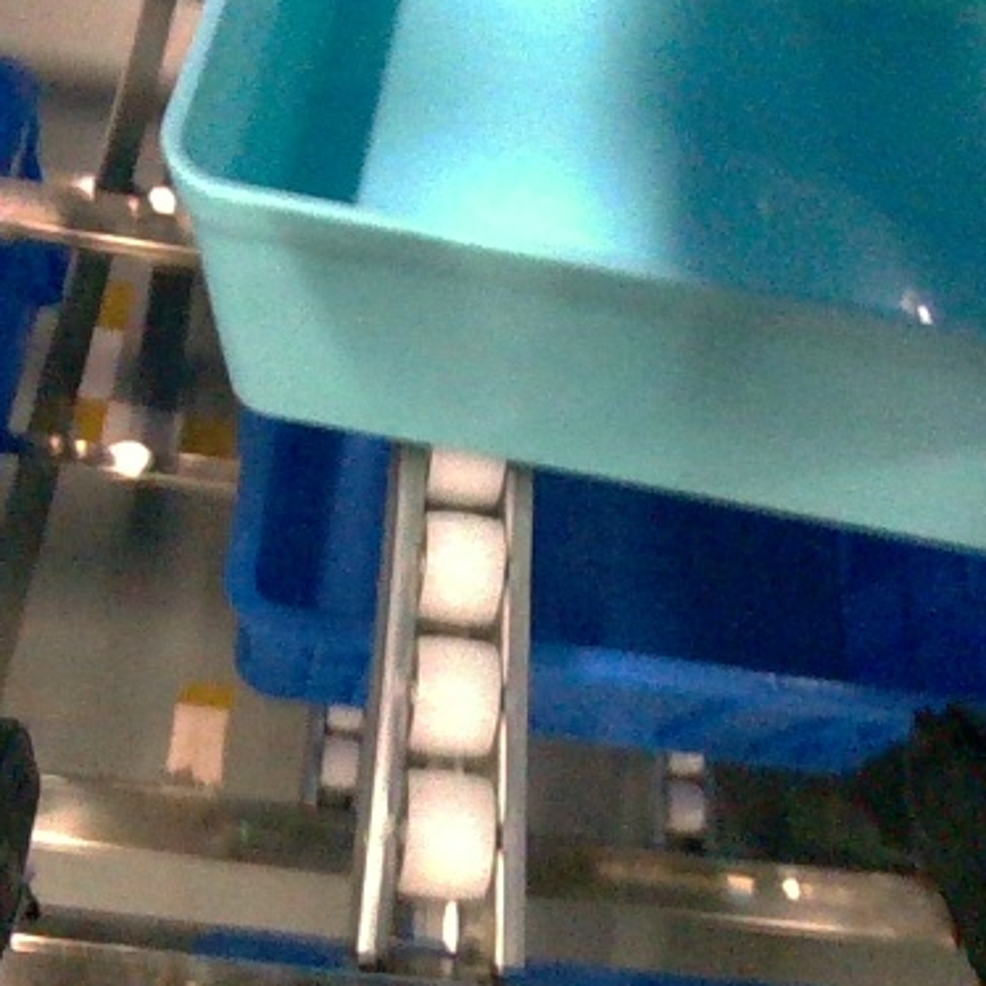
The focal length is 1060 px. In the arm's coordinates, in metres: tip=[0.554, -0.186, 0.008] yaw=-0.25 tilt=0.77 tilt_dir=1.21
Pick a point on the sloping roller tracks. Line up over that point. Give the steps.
Sloping roller tracks: at (452, 744)
Where the gripper would land: (355, 757)
Gap right in the picture ~ 0.024 m
Gap up in the picture ~ 0.002 m
Picture right, in the arm's axes = (cos(yaw), sin(yaw)) = (cos(-0.25), sin(-0.25)) = (0.969, -0.247)
Picture up, in the arm's axes = (-sin(yaw), cos(yaw)) = (0.247, 0.969)
Move = gap right * picture right + gap up * picture up = 0.024 * (0.969, -0.247) + 0.002 * (0.247, 0.969) = (0.024, -0.004) m
Target = tip + move = (0.554, -0.186) + (0.024, -0.004) = (0.578, -0.190) m
Length of the move = sqrt(0.024**2 + (-0.004)**2) = 0.024 m
Already lined up (within 0.02 m)? 0.024 >= 0.02, so no
